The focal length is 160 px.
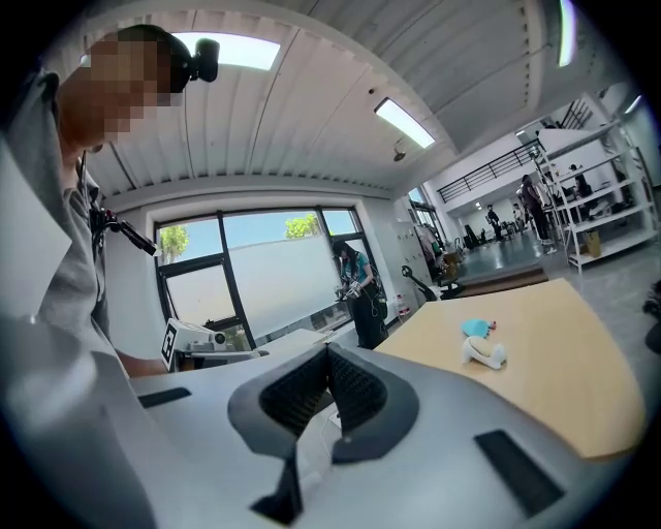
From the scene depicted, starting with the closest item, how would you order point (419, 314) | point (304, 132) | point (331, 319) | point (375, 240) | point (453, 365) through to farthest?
point (453, 365)
point (419, 314)
point (304, 132)
point (331, 319)
point (375, 240)

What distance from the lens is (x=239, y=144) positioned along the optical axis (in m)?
1.328

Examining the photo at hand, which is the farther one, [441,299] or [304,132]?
[441,299]

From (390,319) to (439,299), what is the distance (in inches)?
42.96

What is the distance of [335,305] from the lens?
8.624 ft

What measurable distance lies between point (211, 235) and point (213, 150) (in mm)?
1086

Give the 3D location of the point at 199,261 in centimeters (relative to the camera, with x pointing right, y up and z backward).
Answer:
(-166.8, 7.0, -168.4)

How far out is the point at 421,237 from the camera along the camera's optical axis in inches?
135.37

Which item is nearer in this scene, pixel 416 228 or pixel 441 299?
pixel 441 299

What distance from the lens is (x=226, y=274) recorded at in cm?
182.4

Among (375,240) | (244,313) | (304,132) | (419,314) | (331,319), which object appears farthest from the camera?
(375,240)

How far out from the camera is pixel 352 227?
10.655 feet

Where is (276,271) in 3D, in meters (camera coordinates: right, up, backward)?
(-0.779, -0.058, -2.232)

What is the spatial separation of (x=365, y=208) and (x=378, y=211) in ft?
1.365

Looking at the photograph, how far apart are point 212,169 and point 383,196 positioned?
11.051 ft

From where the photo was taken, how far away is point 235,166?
1621 mm

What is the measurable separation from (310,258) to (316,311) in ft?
2.830

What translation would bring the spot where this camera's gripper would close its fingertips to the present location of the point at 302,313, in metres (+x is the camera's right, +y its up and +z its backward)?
(-0.407, -0.649, -2.199)

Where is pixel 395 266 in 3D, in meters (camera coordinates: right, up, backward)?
(1.266, 0.024, -2.891)

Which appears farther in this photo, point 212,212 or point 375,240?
point 375,240

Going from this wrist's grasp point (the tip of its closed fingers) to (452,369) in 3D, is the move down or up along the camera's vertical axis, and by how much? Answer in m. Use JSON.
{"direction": "down", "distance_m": 0.301}

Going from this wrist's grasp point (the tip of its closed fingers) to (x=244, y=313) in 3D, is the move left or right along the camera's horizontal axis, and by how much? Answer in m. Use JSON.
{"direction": "left", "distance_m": 1.088}

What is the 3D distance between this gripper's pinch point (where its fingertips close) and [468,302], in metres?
1.157

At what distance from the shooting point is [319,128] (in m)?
1.483

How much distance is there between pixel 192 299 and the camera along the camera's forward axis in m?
1.571

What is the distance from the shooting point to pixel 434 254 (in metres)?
3.416

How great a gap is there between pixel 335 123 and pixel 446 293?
8.738 feet
